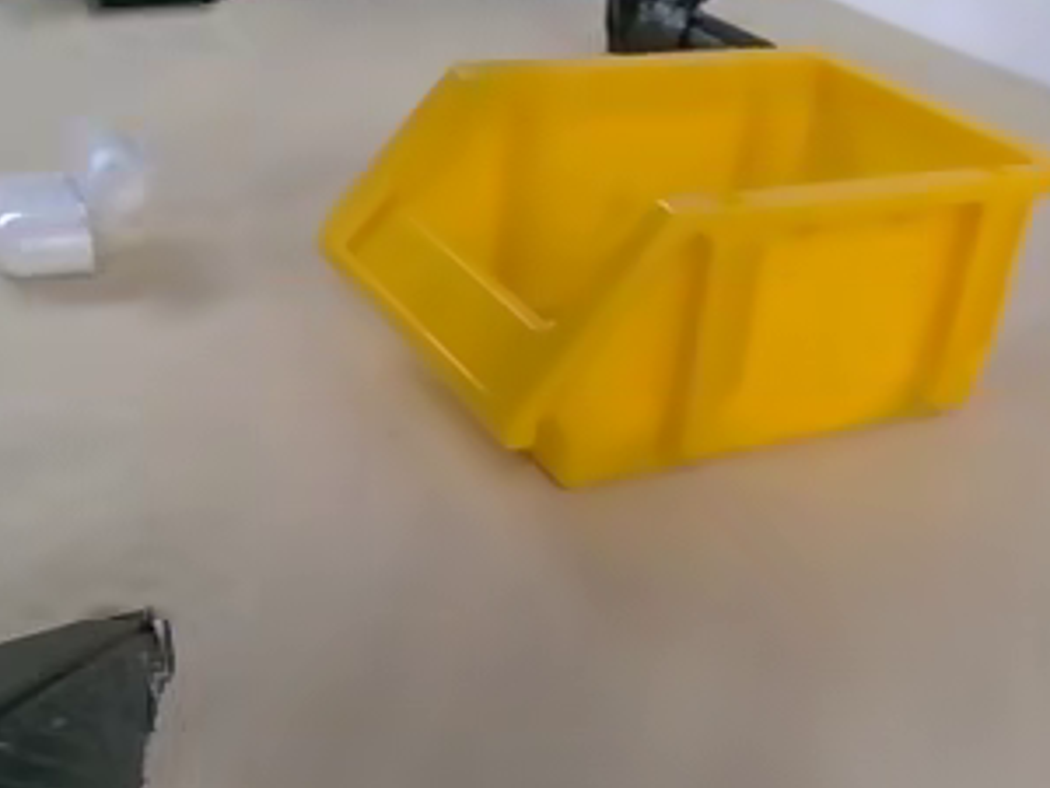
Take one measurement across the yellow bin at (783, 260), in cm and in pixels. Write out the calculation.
Physical span ≈ 19.2 cm
Edge pixels: (360, 284), (1017, 248)
Span in pixels = √((1017 - 360)² + (284 - 248)²) = 658 px
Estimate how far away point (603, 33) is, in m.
0.798
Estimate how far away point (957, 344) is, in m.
0.410
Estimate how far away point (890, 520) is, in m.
0.372
